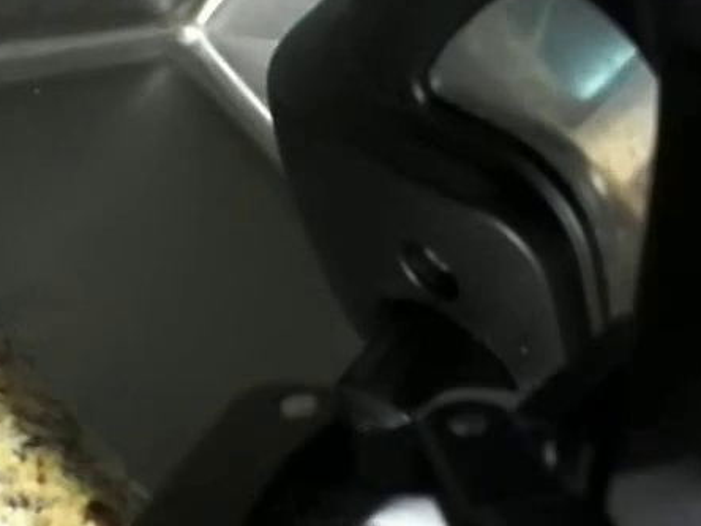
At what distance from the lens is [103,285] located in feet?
0.904

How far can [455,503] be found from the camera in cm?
11.1

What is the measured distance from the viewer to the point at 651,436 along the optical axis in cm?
13.5

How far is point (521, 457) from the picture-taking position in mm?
116

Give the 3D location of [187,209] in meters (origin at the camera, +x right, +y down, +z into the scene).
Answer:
(-0.044, -0.015, 0.318)

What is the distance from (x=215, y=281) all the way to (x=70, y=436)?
0.078m

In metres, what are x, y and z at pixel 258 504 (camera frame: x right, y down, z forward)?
(-0.009, 0.023, 0.113)

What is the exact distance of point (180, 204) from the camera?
317 millimetres

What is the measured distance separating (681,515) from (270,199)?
22.5 cm

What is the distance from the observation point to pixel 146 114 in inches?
13.20

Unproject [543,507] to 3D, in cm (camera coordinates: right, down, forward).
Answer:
(1.7, 2.2, 10.1)

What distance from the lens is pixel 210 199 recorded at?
0.327 metres

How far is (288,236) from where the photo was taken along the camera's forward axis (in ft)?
1.117

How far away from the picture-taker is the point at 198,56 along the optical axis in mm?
362
